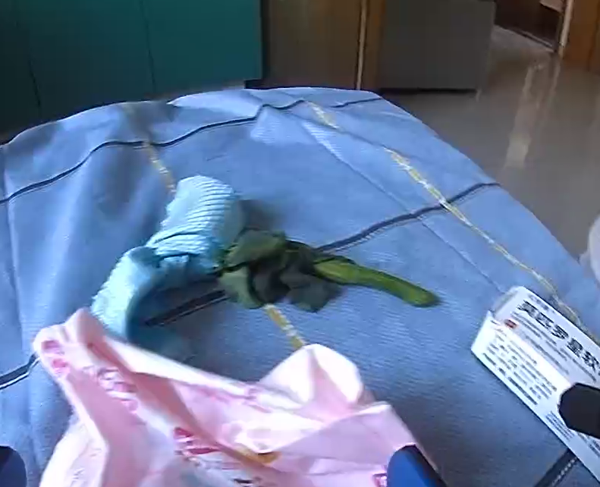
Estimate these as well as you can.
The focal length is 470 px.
Is it more than 11 cm from the camera to pixel x=210, y=242?
A: No
B: Yes
B
What's the distance to pixel x=115, y=177 from the camera position?
A: 29 cm
B: 19 cm
A
Find the distance between pixel x=396, y=315 and the camera.
A: 22 cm
B: 43 cm
A
At what distance from the camera does pixel x=510, y=154 appear?
A: 160 cm
B: 240 cm
C: 362 cm
A
